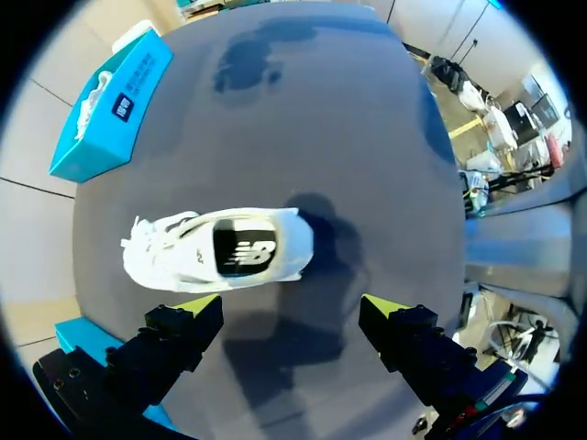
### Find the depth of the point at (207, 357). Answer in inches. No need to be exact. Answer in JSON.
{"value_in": 10}

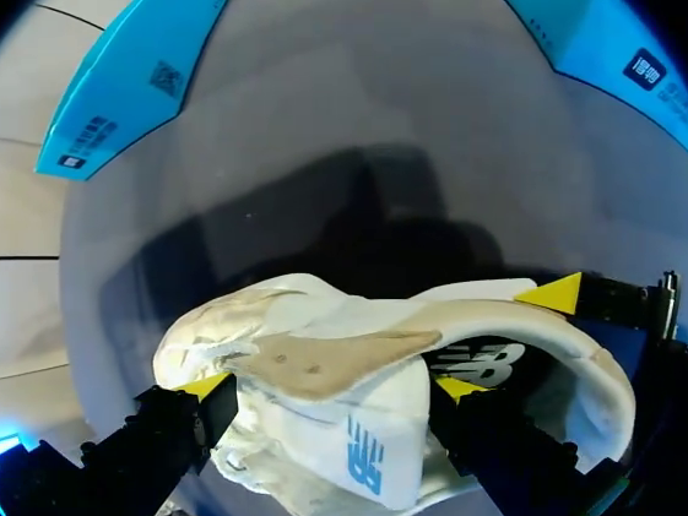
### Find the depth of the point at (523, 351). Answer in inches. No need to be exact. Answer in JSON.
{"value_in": 4}

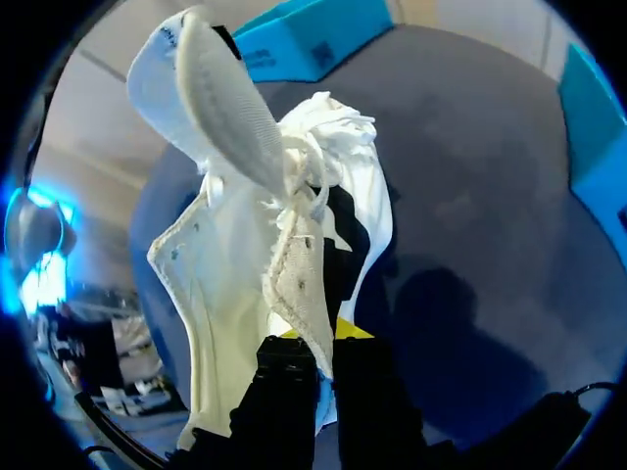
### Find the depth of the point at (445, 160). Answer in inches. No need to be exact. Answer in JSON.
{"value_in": 7}

